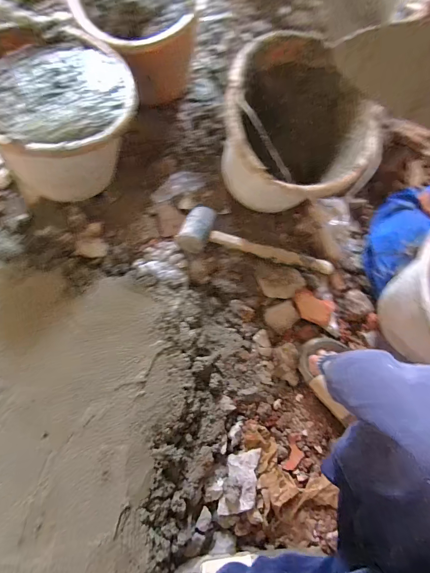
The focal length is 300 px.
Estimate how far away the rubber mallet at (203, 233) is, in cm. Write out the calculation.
Opposite edges: (174, 239), (331, 264)
True span ≈ 32.5 cm
Span in pixels = √((331 - 174)² + (264 - 239)²) = 159 px
Distance from the camera = focal length · true span / span in pixels = 300 · 32.5 / 159 = 61.3 cm
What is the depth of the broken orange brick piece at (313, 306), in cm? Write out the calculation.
Opposite edges: (293, 298), (331, 316)
True span ≈ 8.5 cm
Span in pixels = √((331 - 293)² + (316 - 298)²) = 42 px
Distance from the camera = focal length · true span / span in pixels = 300 · 8.5 / 42 = 60.7 cm
